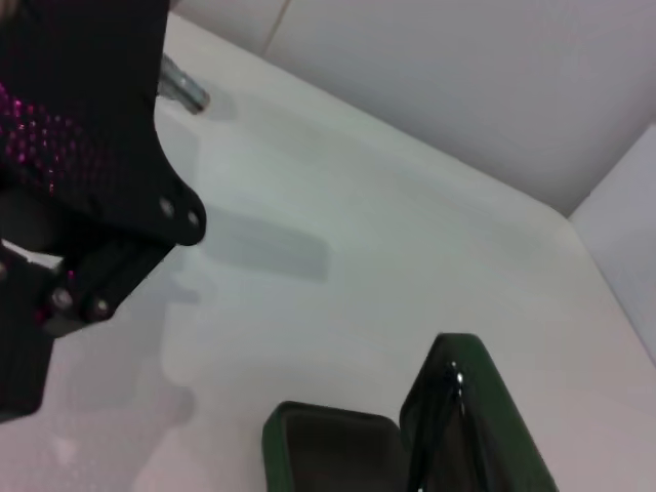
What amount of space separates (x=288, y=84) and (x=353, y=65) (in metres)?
0.088

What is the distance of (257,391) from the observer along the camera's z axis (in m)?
0.309

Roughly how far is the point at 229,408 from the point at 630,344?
0.461m

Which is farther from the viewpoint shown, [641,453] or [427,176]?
[427,176]

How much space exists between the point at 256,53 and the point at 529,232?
0.347 m

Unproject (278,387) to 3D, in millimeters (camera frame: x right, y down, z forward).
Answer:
(-29, 72, 318)

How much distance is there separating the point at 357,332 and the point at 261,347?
7.5 cm

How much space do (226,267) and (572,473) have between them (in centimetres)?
25.9

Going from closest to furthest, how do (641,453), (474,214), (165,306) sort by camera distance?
(165,306) < (641,453) < (474,214)

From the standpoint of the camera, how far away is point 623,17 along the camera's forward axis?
0.651 metres

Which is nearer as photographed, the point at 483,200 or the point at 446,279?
the point at 446,279

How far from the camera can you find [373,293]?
0.427 metres

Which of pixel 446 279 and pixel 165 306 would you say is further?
pixel 446 279

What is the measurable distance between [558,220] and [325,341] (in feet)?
1.647

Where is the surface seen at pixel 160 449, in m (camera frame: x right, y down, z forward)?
(-0.072, 0.083, 0.258)

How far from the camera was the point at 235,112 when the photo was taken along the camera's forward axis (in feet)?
1.668

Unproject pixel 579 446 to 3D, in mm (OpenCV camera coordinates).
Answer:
(168, 137, 432)

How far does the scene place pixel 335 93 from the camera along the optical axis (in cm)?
69.0

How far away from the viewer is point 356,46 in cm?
65.5

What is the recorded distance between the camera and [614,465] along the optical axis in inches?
17.25

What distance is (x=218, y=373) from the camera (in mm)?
302

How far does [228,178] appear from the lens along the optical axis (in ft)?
1.417

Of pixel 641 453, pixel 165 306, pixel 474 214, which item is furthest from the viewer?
pixel 474 214
